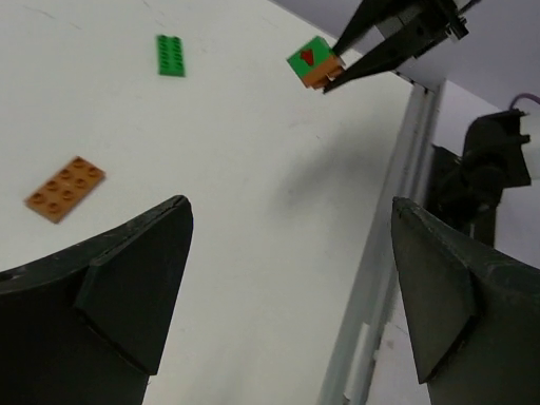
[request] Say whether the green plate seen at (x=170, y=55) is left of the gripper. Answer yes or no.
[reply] yes
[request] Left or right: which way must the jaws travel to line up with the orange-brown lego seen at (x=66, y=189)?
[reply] left
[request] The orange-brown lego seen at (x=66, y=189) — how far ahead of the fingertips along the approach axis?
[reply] 133 millimeters.
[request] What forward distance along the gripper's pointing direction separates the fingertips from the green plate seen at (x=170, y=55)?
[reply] Around 351 millimeters to go.
